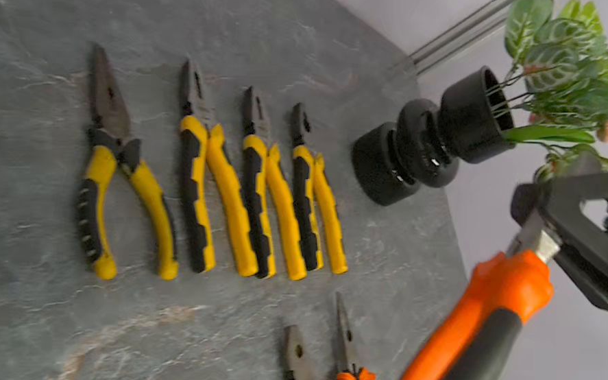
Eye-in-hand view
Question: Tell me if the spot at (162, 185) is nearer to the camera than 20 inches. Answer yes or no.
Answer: Yes.

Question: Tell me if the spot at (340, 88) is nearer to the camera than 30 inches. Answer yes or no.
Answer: Yes.

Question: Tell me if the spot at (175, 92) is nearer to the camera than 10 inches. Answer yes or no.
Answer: No.

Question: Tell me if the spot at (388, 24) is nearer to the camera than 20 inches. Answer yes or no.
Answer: No.

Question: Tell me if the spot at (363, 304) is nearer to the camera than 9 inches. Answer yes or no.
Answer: No.

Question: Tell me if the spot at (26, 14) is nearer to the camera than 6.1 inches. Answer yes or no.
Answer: No.

